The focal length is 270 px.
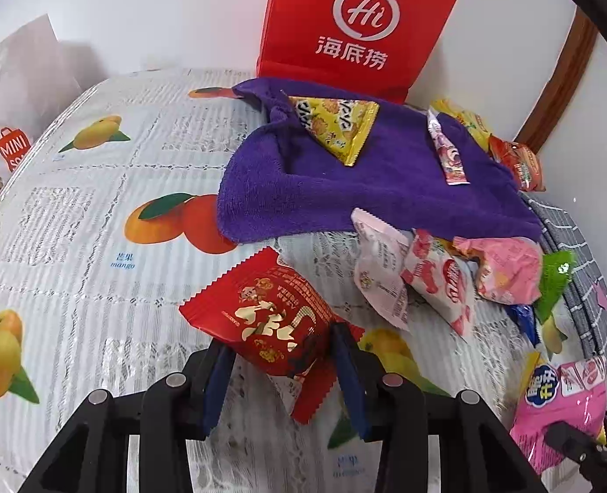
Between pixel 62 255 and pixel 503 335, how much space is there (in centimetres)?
34.6

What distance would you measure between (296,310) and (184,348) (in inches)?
2.58

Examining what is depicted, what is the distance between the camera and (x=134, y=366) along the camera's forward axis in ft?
0.351

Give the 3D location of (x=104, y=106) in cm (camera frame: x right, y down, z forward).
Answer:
(-25.3, -18.9, 24.5)

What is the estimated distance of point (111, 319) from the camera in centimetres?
11.8

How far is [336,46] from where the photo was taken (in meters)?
0.275

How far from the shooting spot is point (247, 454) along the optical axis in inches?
3.77

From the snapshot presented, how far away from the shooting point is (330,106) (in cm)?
22.0

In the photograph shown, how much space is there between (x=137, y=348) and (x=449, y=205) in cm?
24.0

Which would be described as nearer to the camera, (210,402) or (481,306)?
(210,402)

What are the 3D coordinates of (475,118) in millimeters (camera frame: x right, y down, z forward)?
(350, -261, 418)

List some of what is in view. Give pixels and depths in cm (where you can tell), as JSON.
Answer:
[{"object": "tablecloth", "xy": [67, 228], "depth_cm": 14.0}, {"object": "narrow pink stick packet", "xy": [448, 153], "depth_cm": 29.3}, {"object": "red snack packet", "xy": [263, 318], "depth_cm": 9.9}, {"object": "purple towel", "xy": [376, 184]}]

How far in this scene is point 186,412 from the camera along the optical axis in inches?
2.44

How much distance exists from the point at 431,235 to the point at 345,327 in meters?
0.142

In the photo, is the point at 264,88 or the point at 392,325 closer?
the point at 392,325

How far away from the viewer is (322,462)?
10.0 cm

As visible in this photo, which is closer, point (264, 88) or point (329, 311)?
point (329, 311)

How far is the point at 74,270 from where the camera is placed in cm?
12.5
